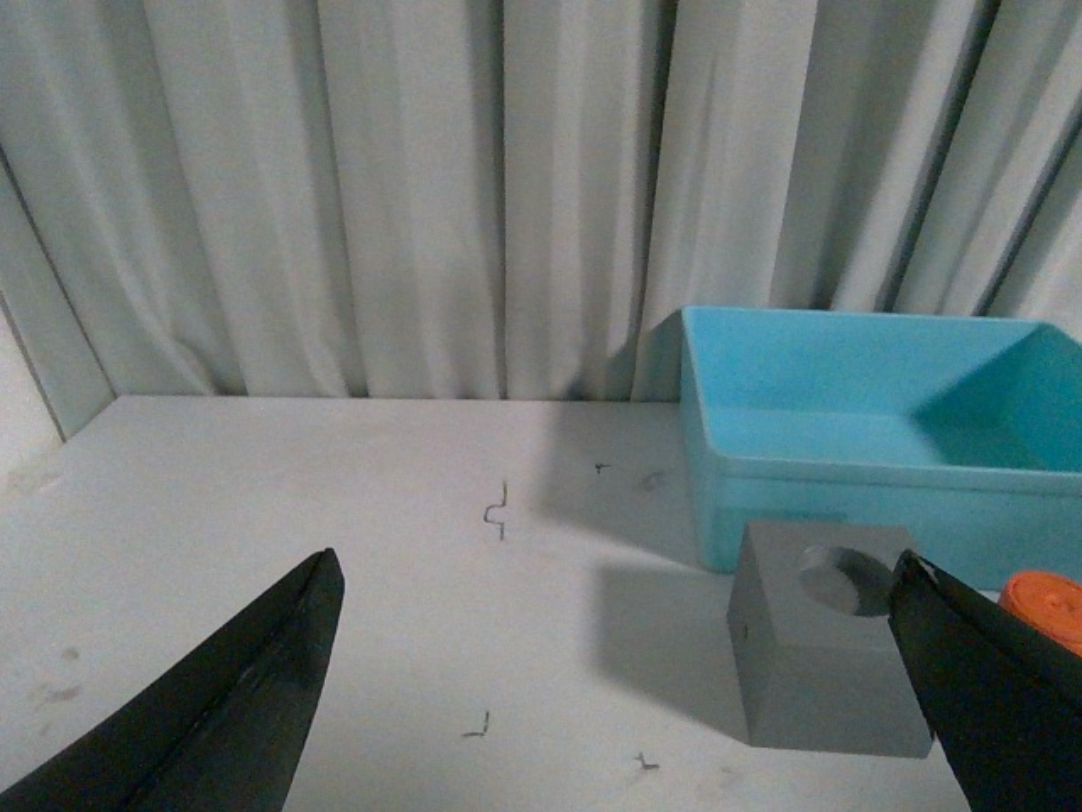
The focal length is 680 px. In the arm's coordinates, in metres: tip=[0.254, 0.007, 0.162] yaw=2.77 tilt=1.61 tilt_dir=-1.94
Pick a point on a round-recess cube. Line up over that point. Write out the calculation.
Round-recess cube: at (827, 655)
Spot straight below the gripper: below the image
Error right in the image ≈ 0.131 m
Error up in the image ≈ 0.144 m
Image right, in the arm's axes = (cos(yaw), sin(yaw)) = (cos(2.77), sin(2.77)) = (-0.932, 0.363)
Image up, in the arm's axes = (-sin(yaw), cos(yaw)) = (-0.363, -0.932)
Move = error right × image right + error up × image up = 0.131 × (-0.932, 0.363) + 0.144 × (-0.363, -0.932) = (-0.174, -0.087) m
Target = tip + move = (0.254, 0.007) + (-0.174, -0.087) = (0.080, -0.080) m
Length of the move = √((-0.174)² + (-0.087)²) = 0.195 m
Lined up before the move (within 0.02 m)? 0.195 ≥ 0.02, so no
